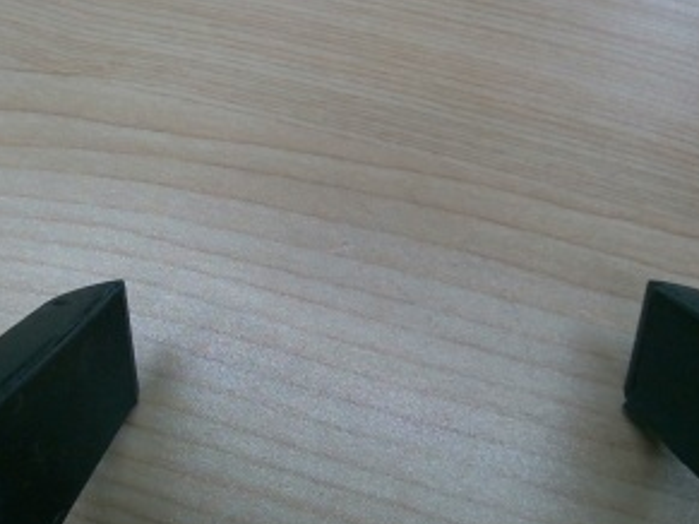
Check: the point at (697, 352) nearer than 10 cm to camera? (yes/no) yes
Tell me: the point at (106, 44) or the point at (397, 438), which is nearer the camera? The point at (397, 438) is in front.
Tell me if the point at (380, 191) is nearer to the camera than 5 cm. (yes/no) no
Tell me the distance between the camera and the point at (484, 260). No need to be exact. Roughly 11 cm from the viewpoint.
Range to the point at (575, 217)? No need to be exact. It's 12 cm away.
